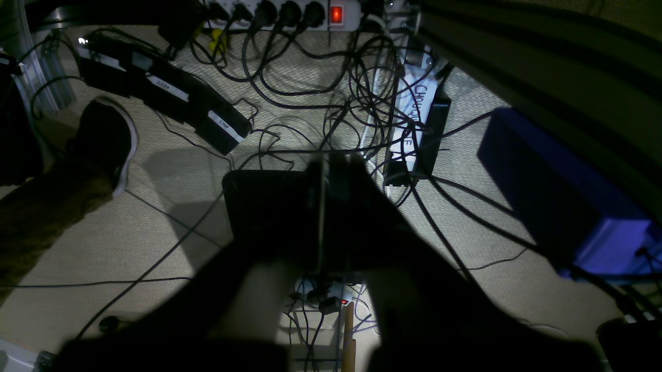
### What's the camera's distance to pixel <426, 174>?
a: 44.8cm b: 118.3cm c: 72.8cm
c

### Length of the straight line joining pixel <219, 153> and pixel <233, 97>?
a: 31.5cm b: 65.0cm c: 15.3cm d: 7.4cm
c

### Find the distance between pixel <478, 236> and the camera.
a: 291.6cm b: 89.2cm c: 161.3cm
b

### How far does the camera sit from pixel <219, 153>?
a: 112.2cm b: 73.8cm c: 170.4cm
b

